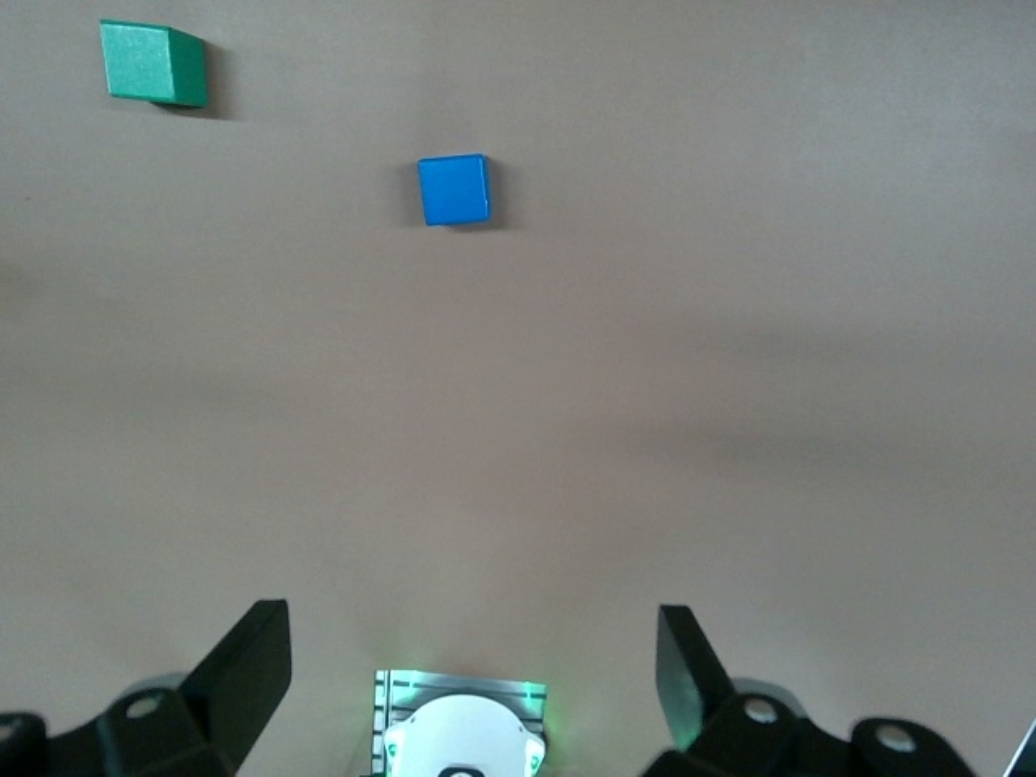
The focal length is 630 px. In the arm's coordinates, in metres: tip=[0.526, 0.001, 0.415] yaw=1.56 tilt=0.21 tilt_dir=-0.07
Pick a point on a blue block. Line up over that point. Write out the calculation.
Blue block: at (455, 182)
Going straight down, the gripper lands at: (510, 307)
Error right in the picture ≈ -0.039 m
Error up in the picture ≈ 0.107 m
Picture right, in the arm's axes = (cos(yaw), sin(yaw)) = (cos(1.56), sin(1.56)) = (0.011, 1.000)
Picture up, in the arm's axes = (-sin(yaw), cos(yaw)) = (-1.000, 0.011)
Move = error right × picture right + error up × picture up = -0.039 × (0.011, 1.000) + 0.107 × (-1.000, 0.011) = (-0.107, -0.038) m
Target = tip + move = (0.526, 0.001) + (-0.107, -0.038) = (0.419, -0.037) m
Length of the move = √((-0.107)² + (-0.038)²) = 0.114 m
Lined up before the move (within 0.02 m)? 0.114 ≥ 0.02, so no
